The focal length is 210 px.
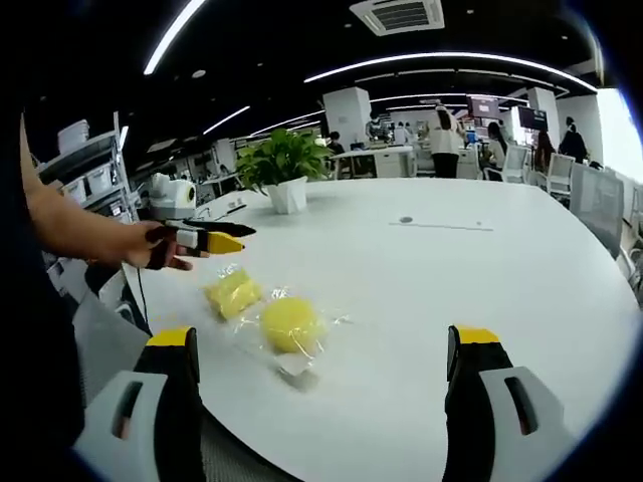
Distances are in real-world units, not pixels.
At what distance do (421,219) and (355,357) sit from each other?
44.6 cm

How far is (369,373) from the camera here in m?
0.206

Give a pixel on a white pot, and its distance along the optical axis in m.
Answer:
[286, 197], 0.774 m

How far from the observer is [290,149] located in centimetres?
69.9

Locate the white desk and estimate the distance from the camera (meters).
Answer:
(483, 270), 0.305 meters

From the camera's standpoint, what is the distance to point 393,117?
5.495 m

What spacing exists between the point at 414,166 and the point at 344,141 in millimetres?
2999

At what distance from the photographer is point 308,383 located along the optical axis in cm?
20.7

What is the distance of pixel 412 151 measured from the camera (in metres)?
2.859

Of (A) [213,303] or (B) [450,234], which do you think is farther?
(B) [450,234]

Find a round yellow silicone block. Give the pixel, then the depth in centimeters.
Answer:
(288,324), 25.8 centimeters

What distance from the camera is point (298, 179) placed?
756mm

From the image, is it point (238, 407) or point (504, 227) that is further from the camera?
point (504, 227)

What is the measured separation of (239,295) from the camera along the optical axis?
0.344 m

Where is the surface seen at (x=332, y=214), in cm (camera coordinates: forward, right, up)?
(71.7, 3.0, 7.7)

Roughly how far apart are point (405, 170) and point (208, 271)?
10.361ft

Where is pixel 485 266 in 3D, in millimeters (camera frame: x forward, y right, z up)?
(312, 307, -56)

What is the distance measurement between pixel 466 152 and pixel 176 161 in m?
6.854

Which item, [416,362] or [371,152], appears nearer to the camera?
[416,362]

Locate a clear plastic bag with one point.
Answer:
(291, 351)

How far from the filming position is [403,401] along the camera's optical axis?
16.2cm
